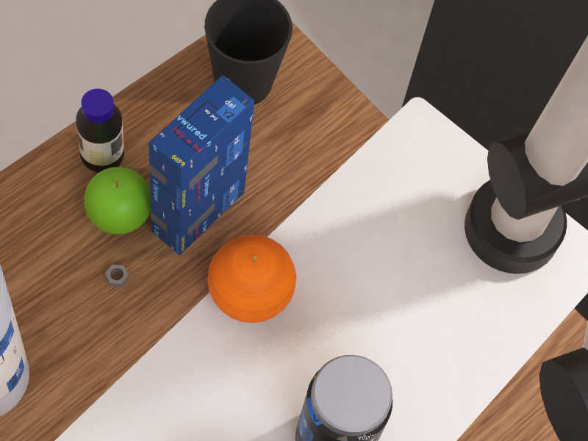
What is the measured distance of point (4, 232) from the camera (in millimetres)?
1301

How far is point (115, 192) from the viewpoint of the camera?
1.263m

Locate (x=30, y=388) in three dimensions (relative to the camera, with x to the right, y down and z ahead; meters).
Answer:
(-0.242, 0.154, 1.236)

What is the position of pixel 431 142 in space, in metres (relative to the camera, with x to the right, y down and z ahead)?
(0.141, -0.081, 1.383)

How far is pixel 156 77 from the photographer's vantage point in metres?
1.390

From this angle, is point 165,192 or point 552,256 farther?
point 552,256

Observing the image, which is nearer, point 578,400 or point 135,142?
point 578,400

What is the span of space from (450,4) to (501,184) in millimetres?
661

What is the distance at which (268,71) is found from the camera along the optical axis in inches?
51.89

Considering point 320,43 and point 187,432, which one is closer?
point 187,432

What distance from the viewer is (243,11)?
1.345 metres

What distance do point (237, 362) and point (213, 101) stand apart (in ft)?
0.834

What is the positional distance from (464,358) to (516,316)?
0.069m

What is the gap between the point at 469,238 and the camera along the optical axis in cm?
132.7

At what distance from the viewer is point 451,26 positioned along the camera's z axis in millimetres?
1865

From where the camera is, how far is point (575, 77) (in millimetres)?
1055

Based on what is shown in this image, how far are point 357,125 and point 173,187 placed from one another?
27.2cm
